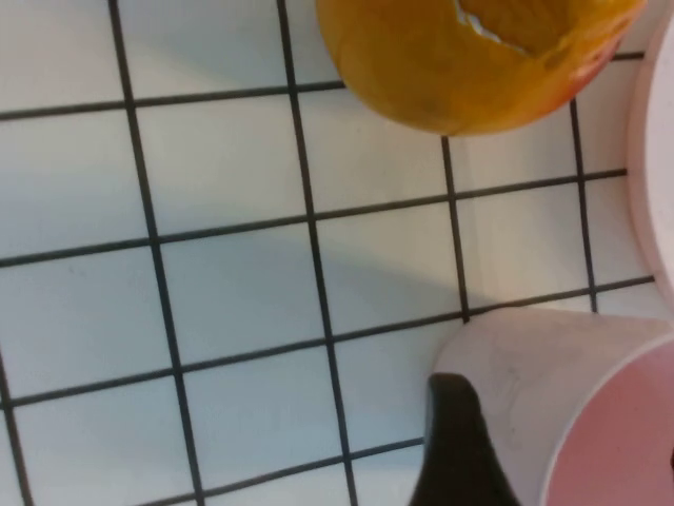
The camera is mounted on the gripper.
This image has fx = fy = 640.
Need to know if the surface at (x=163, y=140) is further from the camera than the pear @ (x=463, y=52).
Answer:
yep
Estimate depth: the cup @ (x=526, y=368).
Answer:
Maybe 15.8 centimetres.
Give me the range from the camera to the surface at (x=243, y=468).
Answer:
Roughly 20.0 centimetres from the viewpoint.
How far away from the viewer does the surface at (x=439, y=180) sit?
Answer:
Depth: 20.8 centimetres.
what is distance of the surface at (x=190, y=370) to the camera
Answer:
I'd say 19.4 centimetres.
